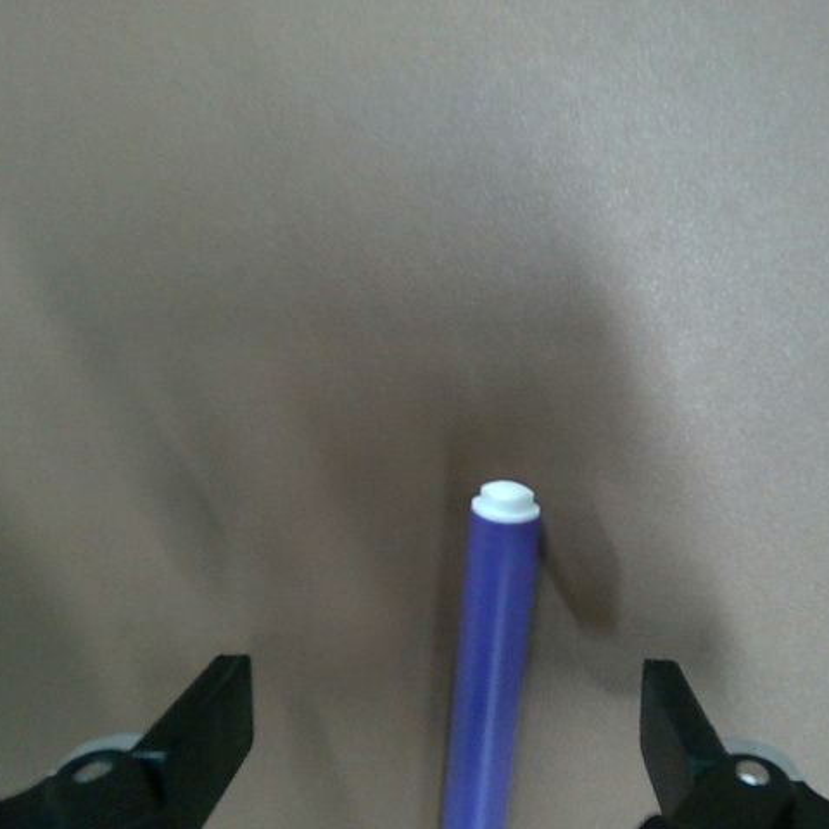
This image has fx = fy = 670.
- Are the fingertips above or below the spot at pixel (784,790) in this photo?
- Above.
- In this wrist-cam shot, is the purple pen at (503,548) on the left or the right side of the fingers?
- Right.
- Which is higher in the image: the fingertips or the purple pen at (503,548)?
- The purple pen at (503,548).
